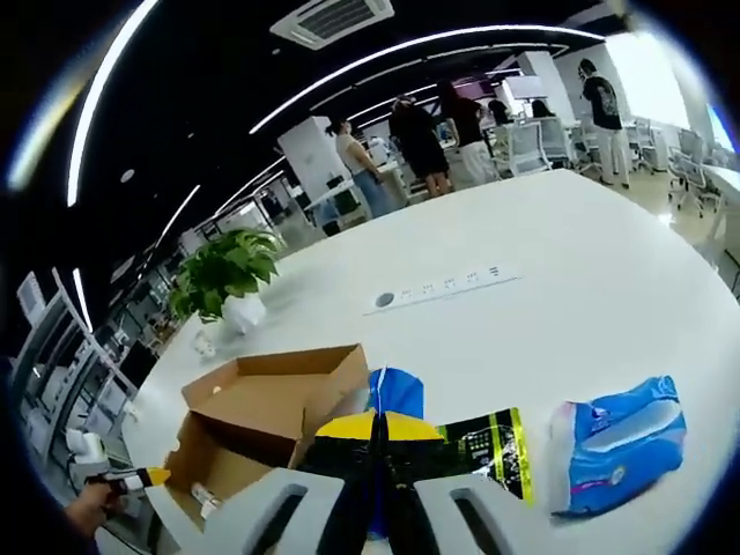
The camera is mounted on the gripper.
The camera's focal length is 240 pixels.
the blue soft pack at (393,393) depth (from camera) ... 4.8 in
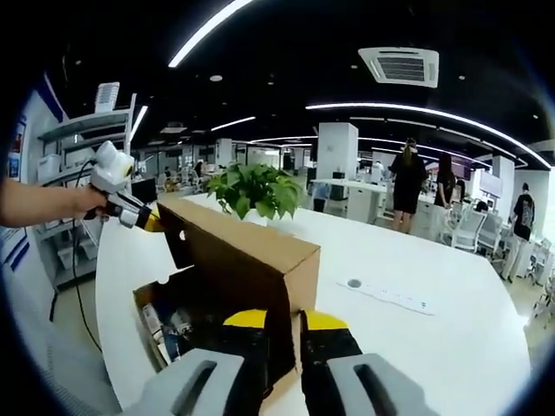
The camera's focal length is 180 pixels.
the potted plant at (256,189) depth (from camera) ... 25.3 in
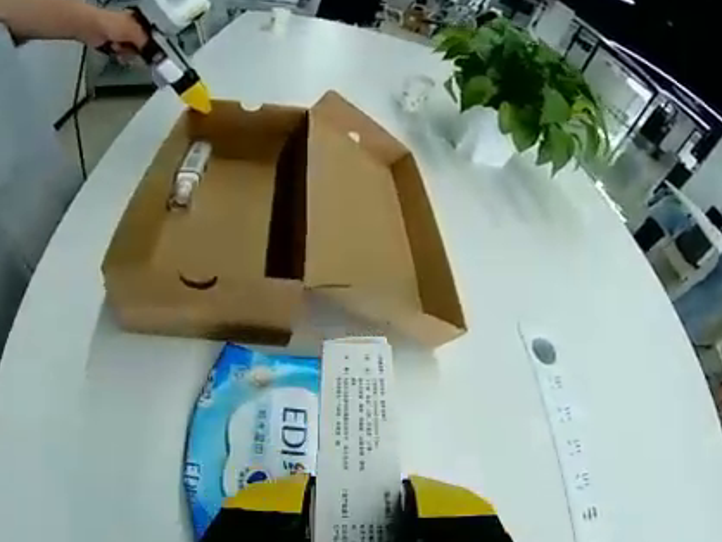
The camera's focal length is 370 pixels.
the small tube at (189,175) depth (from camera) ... 15.2 in
